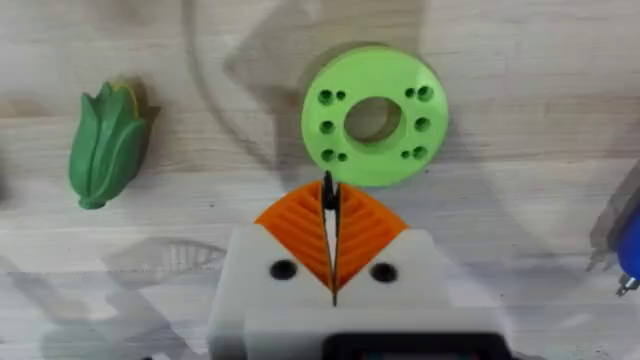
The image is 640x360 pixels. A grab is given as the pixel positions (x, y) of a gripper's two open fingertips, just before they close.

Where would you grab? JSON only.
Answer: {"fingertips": [[72, 126], [159, 161]]}

